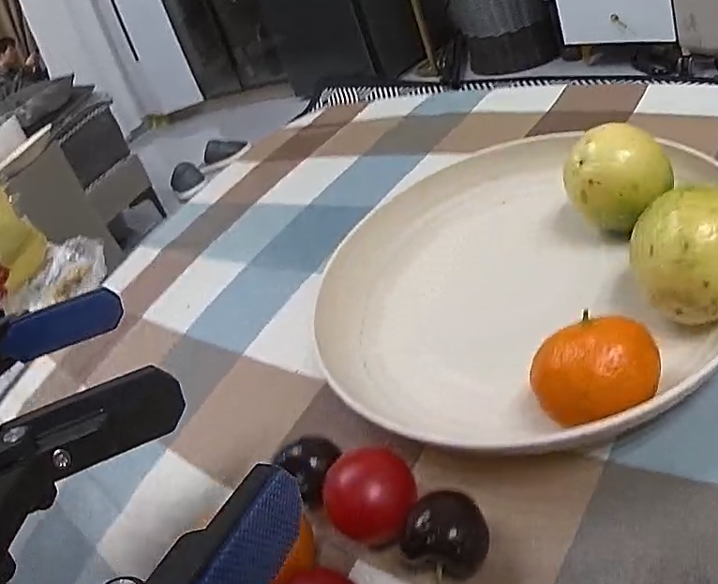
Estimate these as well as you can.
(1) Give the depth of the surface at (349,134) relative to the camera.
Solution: Looks like 486 mm.
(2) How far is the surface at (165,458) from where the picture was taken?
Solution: It's 266 mm away.
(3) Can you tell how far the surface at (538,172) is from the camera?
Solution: Somewhere near 296 mm.
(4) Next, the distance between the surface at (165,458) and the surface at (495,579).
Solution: About 176 mm.
